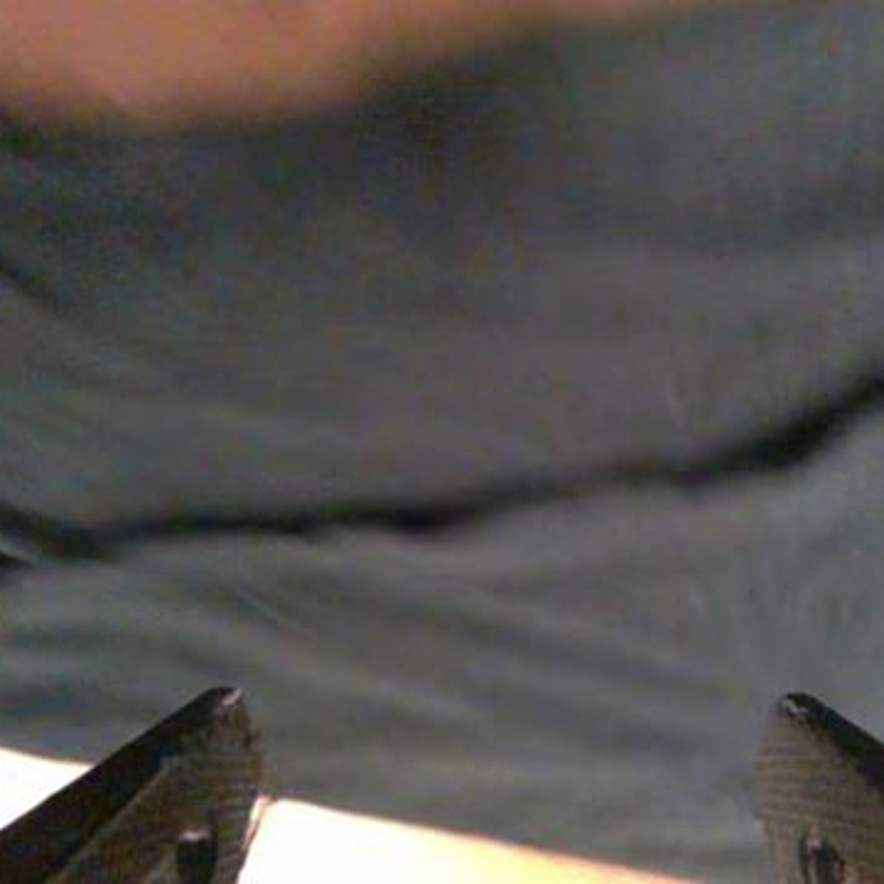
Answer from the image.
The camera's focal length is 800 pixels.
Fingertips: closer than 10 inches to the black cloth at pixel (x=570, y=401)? yes
